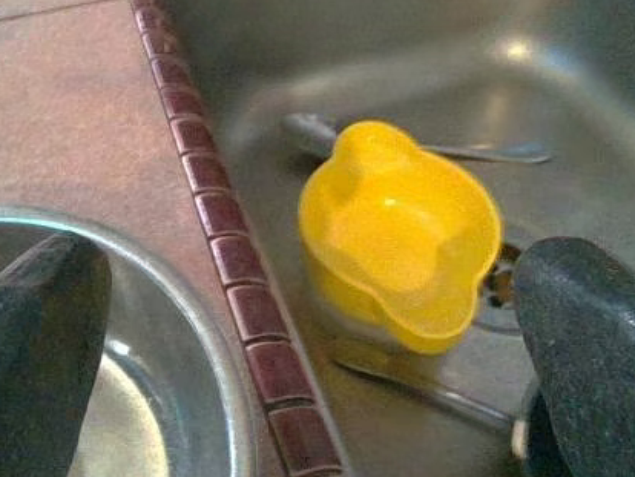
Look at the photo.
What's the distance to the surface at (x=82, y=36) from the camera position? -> 26.3 cm.
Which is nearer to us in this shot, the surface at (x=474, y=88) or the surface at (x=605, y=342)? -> The surface at (x=605, y=342).
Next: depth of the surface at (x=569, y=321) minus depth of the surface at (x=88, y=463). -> -7.0 cm.
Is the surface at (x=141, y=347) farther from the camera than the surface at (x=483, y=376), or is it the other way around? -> The surface at (x=483, y=376).
